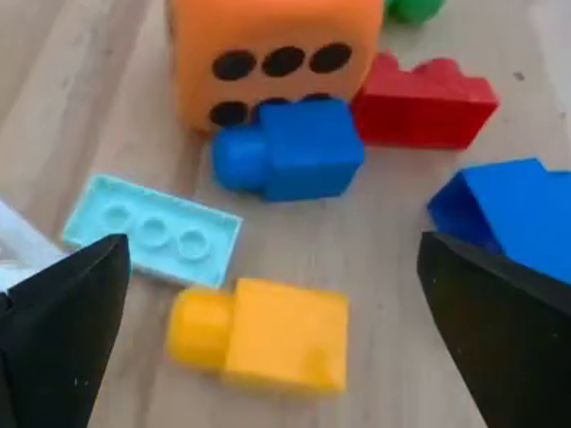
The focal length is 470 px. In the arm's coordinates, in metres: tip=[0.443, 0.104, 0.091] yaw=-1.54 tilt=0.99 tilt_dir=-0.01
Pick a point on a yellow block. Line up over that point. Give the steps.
Yellow block: at (260, 332)
Where the gripper would land: (250, 320)
Offset right in the picture ≈ 0.003 m
Offset up in the picture ≈ -0.003 m
Picture right, in the arm's axes = (cos(yaw), sin(yaw)) = (cos(-1.54), sin(-1.54)) = (0.031, -1.000)
Picture up, in the arm's axes = (-sin(yaw), cos(yaw)) = (1.000, 0.031)
Move = offset right × picture right + offset up × picture up = 0.003 × (0.031, -1.000) + (-0.003) × (1.000, 0.031) = (-0.003, -0.003) m
Target = tip + move = (0.443, 0.104) + (-0.003, -0.003) = (0.440, 0.101) m
Distance to move = √((-0.003)² + (-0.003)²) = 0.004 m
Already lined up (within 0.02 m)? 0.004 < 0.02, so yes
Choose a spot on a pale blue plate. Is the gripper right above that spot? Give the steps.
Pale blue plate: at (153, 234)
Where the gripper would land: (250, 320)
Offset right in the picture ≈ -0.037 m
Offset up in the picture ≈ 0.039 m
Picture right, in the arm's axes = (cos(yaw), sin(yaw)) = (cos(-1.54), sin(-1.54)) = (0.031, -1.000)
Picture up, in the arm's axes = (-sin(yaw), cos(yaw)) = (1.000, 0.031)
Move = offset right × picture right + offset up × picture up = -0.037 × (0.031, -1.000) + 0.039 × (1.000, 0.031) = (0.038, 0.038) m
Target = tip + move = (0.443, 0.104) + (0.038, 0.038) = (0.481, 0.142) m
Distance to move = √(0.038² + 0.038²) = 0.054 m
Lined up (within 0.02 m)? 0.054 ≥ 0.02, so no
